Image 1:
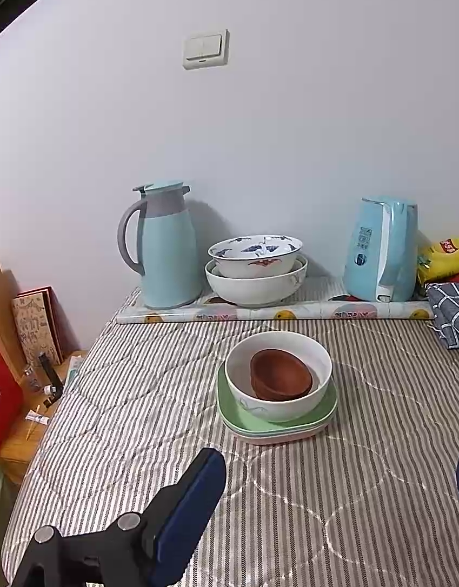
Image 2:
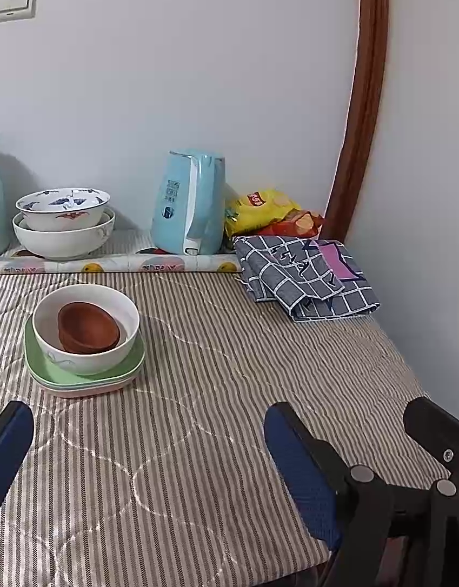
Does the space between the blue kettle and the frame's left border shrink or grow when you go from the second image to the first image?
grow
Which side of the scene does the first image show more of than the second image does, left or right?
left
